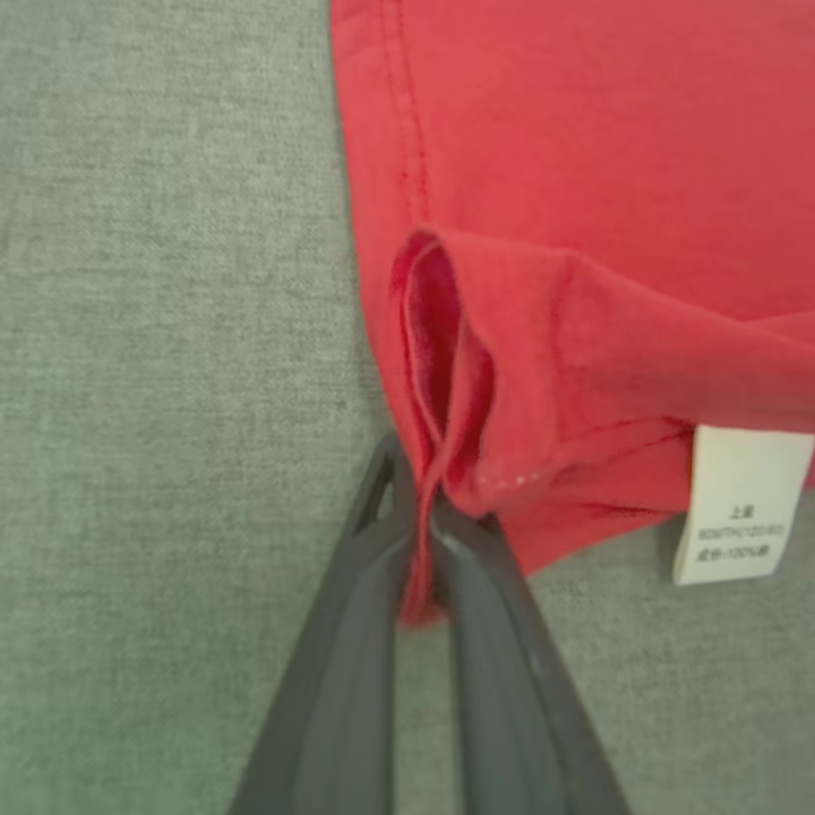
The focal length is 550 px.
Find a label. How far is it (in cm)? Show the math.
Pixel: (739, 497)
Opposite edges: (732, 579), (756, 431)
Apparent size = sqrt((756 - 732)^2 + (579 - 431)^2) = 150 px
Physical size: about 3.0 cm
Depth = focal length * physical size / apparent size = 550 * 3.0 / 150 = 11.0 cm
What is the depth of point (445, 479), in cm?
8.8
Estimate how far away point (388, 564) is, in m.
0.075
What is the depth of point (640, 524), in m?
0.108
